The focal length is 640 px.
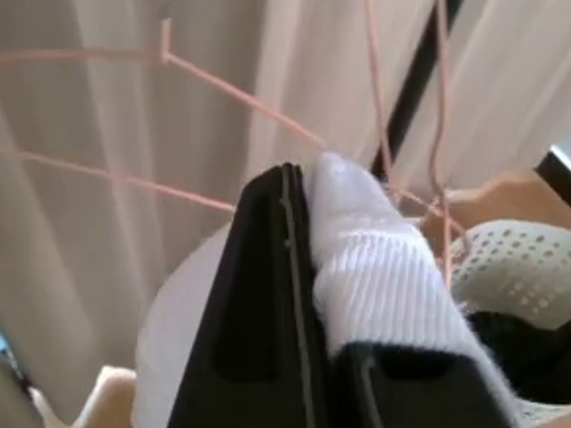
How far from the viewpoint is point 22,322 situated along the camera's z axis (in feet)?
2.869

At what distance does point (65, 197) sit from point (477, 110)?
845mm

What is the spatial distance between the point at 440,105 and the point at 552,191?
2.698ft

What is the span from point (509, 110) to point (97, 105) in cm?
102.4

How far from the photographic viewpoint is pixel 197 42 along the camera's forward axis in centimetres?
70.2

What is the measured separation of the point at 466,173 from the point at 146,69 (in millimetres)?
1069

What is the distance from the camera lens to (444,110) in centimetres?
118.1

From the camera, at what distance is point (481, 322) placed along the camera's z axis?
1.506m

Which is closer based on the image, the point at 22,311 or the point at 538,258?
the point at 22,311

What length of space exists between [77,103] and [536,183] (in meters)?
1.498

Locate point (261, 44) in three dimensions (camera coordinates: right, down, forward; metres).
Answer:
(-0.027, -0.187, 0.707)

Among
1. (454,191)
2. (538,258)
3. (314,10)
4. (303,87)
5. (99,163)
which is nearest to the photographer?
(99,163)

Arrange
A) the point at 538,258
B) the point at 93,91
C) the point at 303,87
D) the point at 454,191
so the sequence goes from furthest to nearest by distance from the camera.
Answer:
the point at 454,191
the point at 538,258
the point at 303,87
the point at 93,91

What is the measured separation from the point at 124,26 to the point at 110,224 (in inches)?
11.50

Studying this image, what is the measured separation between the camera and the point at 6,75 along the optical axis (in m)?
0.602

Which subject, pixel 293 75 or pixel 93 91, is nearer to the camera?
pixel 93 91

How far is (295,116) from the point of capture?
99.5 centimetres

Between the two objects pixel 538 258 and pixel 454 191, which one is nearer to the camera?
pixel 538 258

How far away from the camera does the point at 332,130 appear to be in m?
1.026

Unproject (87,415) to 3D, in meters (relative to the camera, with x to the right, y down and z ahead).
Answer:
(-0.413, 0.418, 1.312)

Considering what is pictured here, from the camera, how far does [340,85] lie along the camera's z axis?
93.9 cm

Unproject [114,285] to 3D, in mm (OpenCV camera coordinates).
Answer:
(-265, 111, 983)

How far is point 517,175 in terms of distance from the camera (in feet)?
5.990
